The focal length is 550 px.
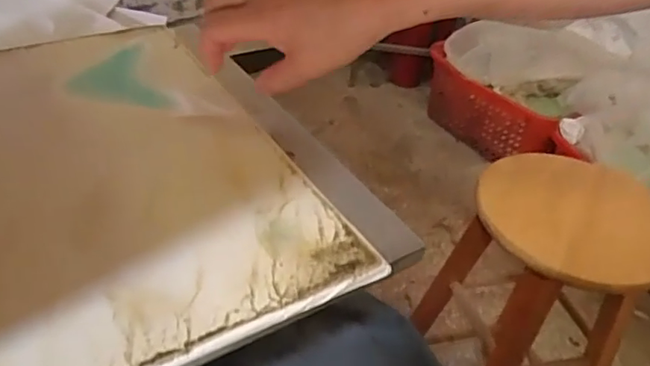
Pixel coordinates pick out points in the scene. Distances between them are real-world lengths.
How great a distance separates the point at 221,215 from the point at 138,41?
0.264 metres

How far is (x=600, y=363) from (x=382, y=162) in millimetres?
1210

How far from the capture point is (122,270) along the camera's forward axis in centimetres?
31.3

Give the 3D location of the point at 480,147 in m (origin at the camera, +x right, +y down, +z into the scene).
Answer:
(0.584, -0.133, 2.095)

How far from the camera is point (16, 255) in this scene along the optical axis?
1.027 feet

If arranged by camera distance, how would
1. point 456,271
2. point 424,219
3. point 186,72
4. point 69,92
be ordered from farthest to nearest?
point 424,219, point 456,271, point 186,72, point 69,92

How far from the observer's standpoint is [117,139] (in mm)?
404

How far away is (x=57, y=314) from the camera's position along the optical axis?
0.926 feet

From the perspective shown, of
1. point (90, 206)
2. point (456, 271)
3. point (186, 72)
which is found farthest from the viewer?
point (456, 271)

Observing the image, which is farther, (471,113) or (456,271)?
(471,113)

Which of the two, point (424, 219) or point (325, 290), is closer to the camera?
point (325, 290)

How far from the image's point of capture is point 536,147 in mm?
1864

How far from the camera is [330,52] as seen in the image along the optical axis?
0.393 meters

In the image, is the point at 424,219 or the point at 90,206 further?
the point at 424,219

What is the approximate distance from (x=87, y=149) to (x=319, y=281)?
0.199 m

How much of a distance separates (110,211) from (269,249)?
0.353ft

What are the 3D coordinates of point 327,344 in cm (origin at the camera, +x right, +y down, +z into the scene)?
(0.2, 12.2, 41.6)

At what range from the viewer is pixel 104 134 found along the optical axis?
405 mm

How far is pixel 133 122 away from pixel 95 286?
161mm

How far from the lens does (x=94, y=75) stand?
47.5 cm

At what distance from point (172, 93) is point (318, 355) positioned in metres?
0.241

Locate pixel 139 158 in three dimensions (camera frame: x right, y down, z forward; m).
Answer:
(-0.131, -0.017, 0.390)

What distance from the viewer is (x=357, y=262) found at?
0.329 m
